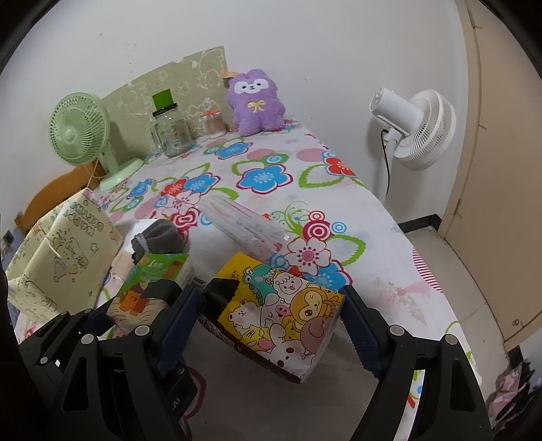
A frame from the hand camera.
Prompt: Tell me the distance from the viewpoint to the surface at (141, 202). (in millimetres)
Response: 335 millimetres

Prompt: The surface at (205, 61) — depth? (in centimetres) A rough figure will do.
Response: 45 centimetres

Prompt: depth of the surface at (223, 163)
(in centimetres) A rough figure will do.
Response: 37 centimetres

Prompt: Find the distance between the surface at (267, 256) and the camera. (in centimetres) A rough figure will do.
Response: 19 centimetres

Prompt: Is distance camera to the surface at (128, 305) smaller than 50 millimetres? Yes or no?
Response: no

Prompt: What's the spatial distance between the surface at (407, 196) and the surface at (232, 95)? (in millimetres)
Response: 926 millimetres

